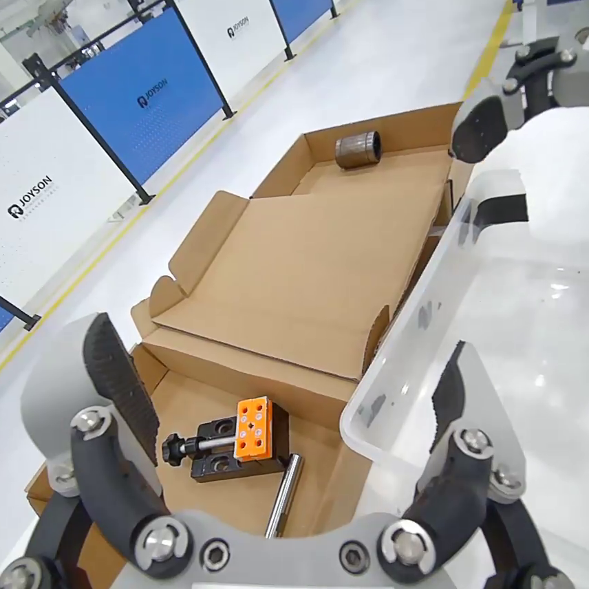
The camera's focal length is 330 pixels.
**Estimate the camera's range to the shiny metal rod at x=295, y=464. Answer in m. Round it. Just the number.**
0.31

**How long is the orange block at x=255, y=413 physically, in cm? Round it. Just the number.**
6

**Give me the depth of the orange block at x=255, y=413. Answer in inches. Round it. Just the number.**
12

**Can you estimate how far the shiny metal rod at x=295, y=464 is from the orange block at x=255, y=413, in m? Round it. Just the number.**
0.06

